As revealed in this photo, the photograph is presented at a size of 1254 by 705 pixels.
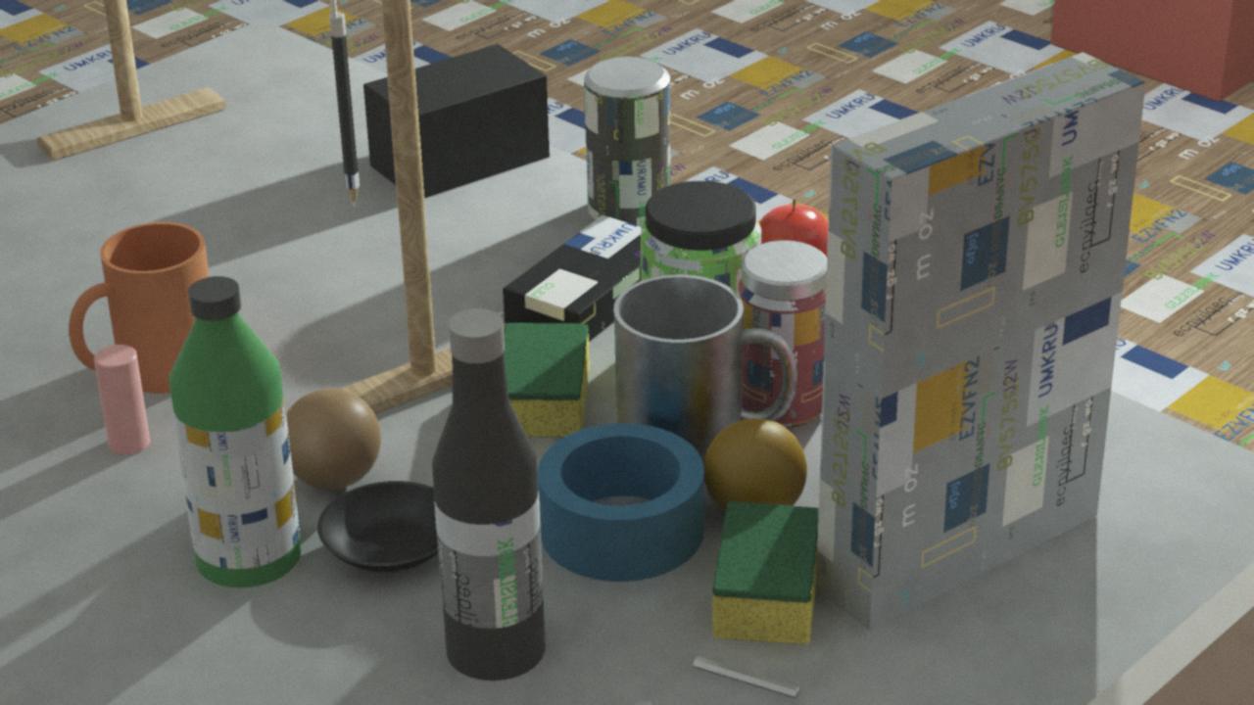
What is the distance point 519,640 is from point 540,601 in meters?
0.026

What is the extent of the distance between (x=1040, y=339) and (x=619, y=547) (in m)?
0.287

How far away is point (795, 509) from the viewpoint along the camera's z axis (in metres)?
1.458

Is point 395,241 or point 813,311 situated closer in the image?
point 813,311

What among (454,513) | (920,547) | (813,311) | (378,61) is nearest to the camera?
(454,513)

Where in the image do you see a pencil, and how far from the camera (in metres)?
[345,105], 1.620 metres

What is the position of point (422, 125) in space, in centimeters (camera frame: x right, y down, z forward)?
(-16.2, -17.9, 185.2)

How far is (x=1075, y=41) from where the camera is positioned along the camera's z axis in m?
3.627

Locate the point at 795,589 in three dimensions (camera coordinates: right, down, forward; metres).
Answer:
(0.100, 0.141, 1.391)

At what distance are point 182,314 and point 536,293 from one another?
25.4cm

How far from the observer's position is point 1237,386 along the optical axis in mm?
2846

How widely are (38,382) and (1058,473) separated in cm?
72.0

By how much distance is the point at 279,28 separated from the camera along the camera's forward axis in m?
2.166

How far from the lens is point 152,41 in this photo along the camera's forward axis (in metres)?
3.736

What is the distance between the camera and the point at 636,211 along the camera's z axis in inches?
71.79

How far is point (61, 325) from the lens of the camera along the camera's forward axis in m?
1.731

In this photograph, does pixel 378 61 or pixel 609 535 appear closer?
pixel 609 535

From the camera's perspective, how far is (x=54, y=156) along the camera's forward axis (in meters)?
1.949
